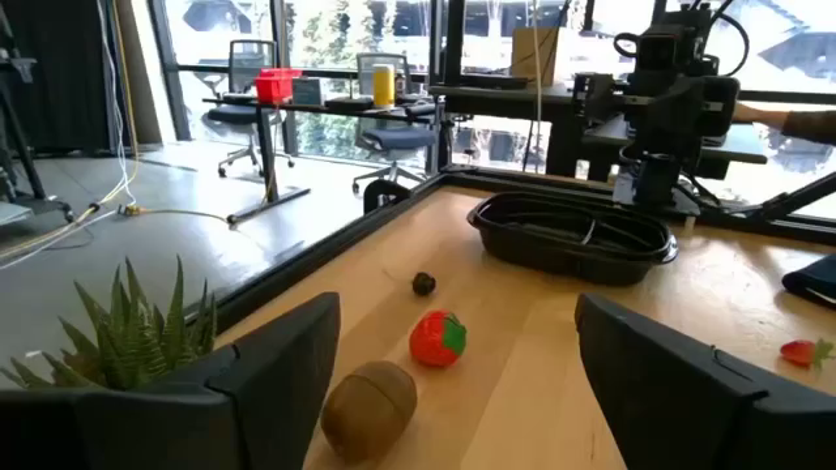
Right or left: which way to slide the gripper toward the red strawberry at (x=805, y=353)?
[A] left
[B] right
Answer: B
Move the end effector until it points at the brown fruit at (x=372, y=400) — how far in each direction, sideways and vertical?
[A] left: 0.040 m, up: 0.124 m
[B] left: 0.040 m, down: 0.124 m
[C] right: 0.040 m, up: 0.124 m
[D] right: 0.040 m, down: 0.124 m
Answer: B
